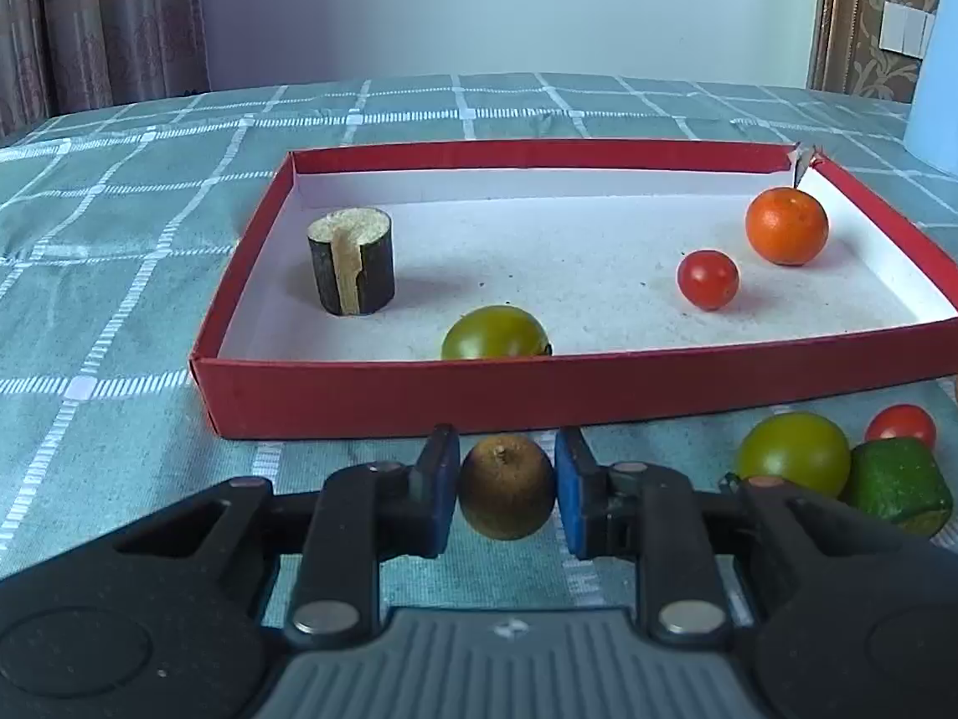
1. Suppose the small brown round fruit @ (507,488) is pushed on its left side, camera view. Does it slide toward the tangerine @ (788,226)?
yes
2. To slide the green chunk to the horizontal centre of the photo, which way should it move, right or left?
left
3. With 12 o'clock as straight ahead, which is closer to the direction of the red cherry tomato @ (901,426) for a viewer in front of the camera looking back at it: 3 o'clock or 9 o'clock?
9 o'clock
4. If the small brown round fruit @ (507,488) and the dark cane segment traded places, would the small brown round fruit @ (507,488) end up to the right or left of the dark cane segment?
left
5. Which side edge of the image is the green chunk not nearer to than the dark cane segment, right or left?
left
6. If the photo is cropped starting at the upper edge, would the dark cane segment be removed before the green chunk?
yes
